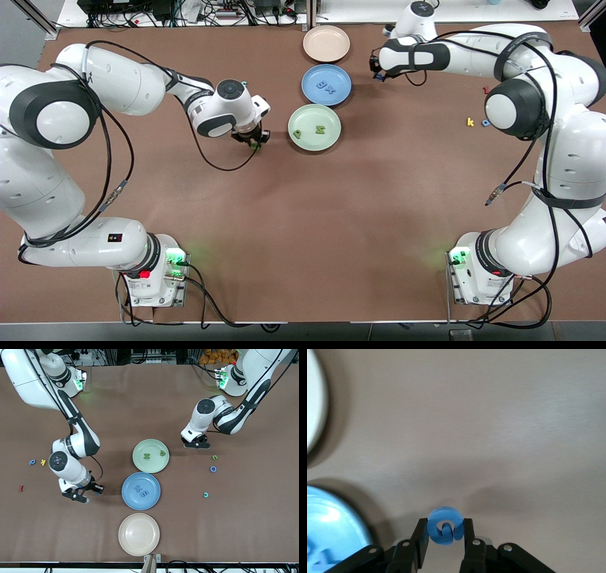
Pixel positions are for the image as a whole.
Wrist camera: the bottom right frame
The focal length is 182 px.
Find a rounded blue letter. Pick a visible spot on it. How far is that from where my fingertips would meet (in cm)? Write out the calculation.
Where the fingertips would meet: pixel (446, 527), depth ≈ 16.4 cm
Rounded blue letter: pixel (444, 525), depth ≈ 15.1 cm
Forward = object depth - fingertip depth = 15.1 - 16.4 = -1.3 cm
Right of the fingertips ≈ 0.0 cm
Down from the fingertips ≈ -0.6 cm
Straight-line distance = √(forward² + right² + down²) = √((-1.3)² + 0.0² + (-0.6)²) = 1.4 cm
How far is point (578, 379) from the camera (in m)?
0.185
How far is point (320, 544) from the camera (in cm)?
24.3
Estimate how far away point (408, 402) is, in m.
0.216
